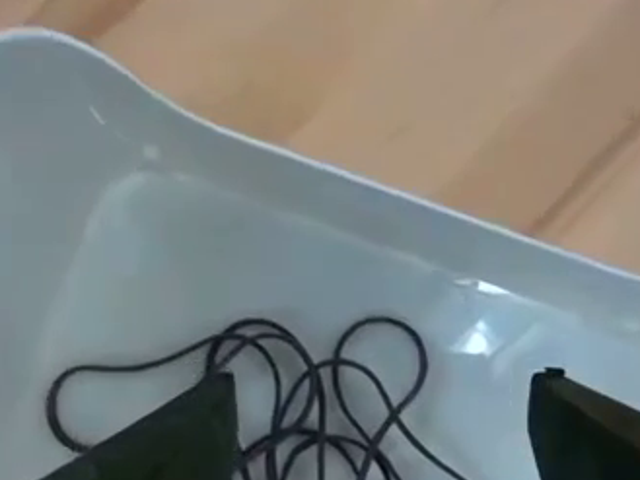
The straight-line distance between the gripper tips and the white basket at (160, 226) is 0.113 m.
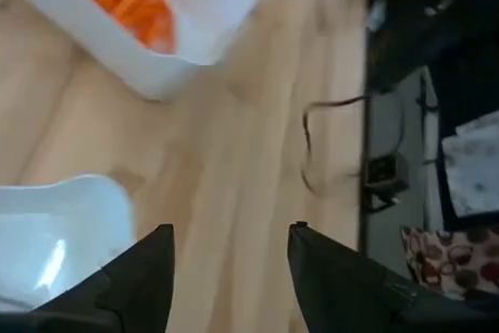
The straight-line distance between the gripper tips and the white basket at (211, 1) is 0.321 m.
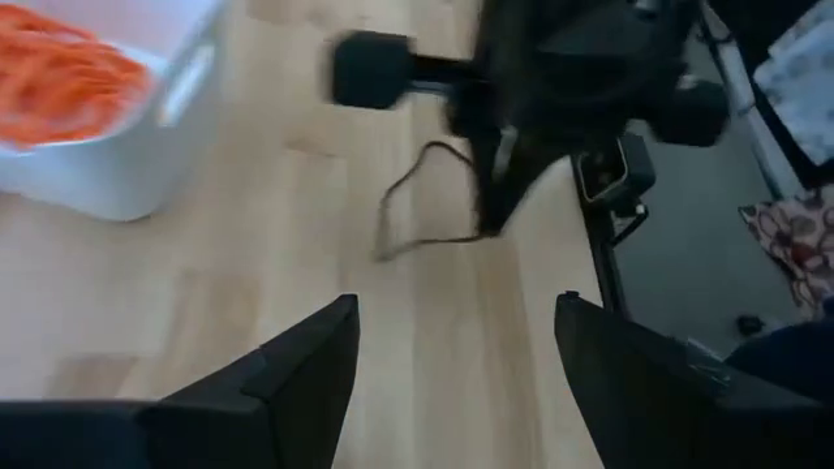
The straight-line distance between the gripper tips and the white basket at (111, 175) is 0.182 m.
